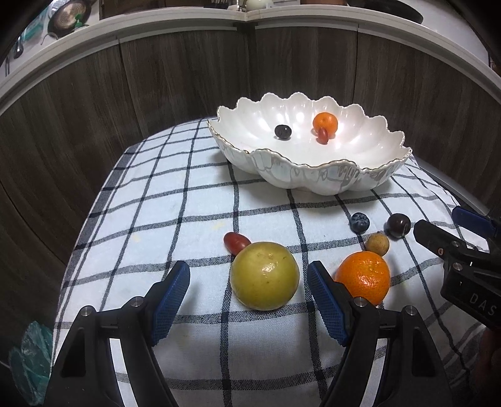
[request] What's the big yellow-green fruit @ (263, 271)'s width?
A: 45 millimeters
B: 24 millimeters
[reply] A: 45 millimeters
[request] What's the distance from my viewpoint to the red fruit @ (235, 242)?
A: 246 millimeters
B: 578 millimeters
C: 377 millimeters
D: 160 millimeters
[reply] D: 160 millimeters
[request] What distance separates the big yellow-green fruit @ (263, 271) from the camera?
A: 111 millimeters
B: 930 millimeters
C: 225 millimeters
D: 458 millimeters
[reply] A: 111 millimeters
